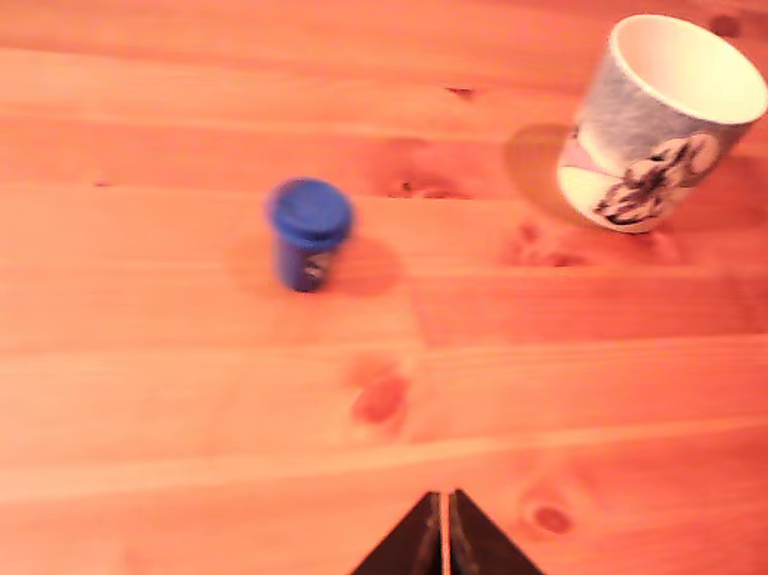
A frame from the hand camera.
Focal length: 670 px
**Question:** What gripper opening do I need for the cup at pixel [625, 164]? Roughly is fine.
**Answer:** roughly 75 millimeters

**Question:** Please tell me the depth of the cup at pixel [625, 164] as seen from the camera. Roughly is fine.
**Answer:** It's roughly 339 millimeters from the lens.

